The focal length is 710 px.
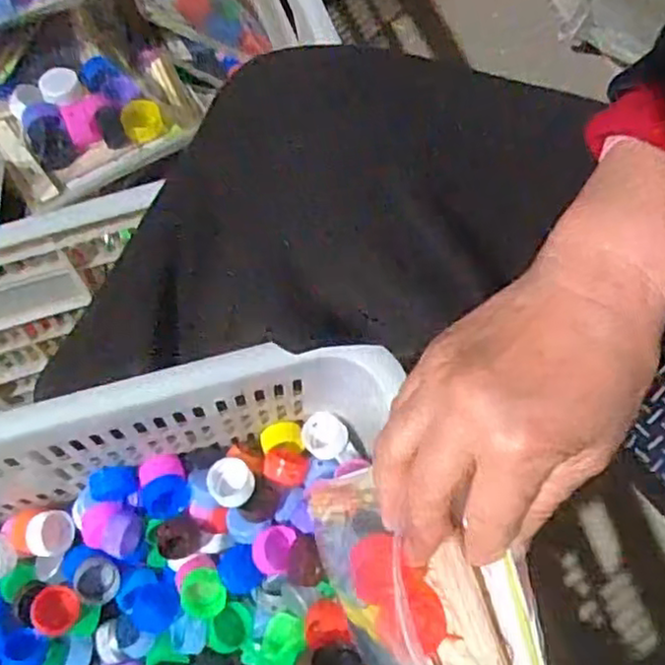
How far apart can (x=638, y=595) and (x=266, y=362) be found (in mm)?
459

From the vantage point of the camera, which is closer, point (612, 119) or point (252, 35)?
point (612, 119)

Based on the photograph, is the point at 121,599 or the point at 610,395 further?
the point at 121,599

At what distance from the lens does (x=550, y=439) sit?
257mm

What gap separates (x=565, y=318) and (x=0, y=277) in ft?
1.320

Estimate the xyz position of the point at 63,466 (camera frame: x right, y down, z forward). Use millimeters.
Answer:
(-181, 90, 472)

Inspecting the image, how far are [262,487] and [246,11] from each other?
0.480 metres

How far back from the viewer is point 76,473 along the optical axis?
1.617ft

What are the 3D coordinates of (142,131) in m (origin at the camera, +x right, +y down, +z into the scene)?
(-0.156, -0.164, 0.569)

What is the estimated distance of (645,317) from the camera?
10.72 inches

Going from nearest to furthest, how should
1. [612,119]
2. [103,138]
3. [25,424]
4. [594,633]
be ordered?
1. [612,119]
2. [25,424]
3. [103,138]
4. [594,633]

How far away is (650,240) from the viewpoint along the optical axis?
0.897 feet

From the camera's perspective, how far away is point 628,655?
2.171 feet

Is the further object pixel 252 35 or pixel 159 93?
pixel 252 35

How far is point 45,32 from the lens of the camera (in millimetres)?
587

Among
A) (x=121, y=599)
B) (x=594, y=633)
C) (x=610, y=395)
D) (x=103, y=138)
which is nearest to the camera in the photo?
(x=610, y=395)

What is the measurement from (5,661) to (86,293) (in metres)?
0.273

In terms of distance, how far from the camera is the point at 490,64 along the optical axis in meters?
0.967

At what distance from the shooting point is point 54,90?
1.830 feet

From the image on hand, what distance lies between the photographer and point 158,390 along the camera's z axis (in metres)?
0.417

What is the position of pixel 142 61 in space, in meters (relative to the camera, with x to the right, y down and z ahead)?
(-0.173, -0.247, 0.631)

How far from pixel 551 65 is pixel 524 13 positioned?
78 mm

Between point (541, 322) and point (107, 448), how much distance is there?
318mm
